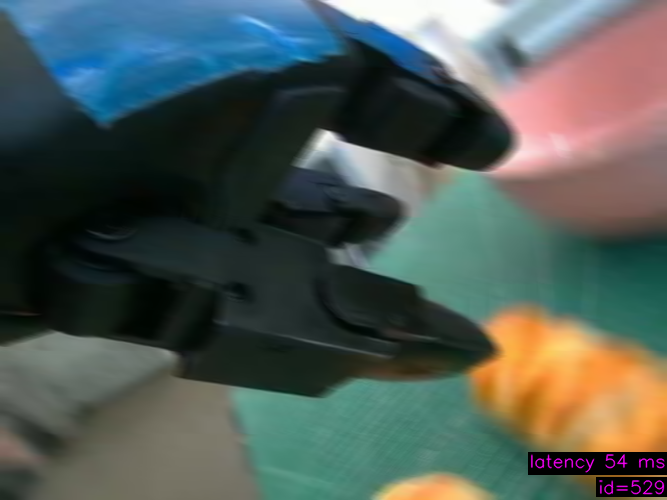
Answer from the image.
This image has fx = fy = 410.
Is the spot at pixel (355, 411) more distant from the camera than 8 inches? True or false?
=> True
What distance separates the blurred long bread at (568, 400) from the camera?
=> 6.8 inches
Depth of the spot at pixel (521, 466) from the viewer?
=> 8.0 inches
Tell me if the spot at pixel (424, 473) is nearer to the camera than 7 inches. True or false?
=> False
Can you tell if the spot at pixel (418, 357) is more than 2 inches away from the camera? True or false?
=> True
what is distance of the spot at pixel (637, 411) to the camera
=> 6.0 inches
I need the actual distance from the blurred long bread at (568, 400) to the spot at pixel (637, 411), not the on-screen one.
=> 1.0 inches
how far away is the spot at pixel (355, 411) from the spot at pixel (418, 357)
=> 9.1 inches
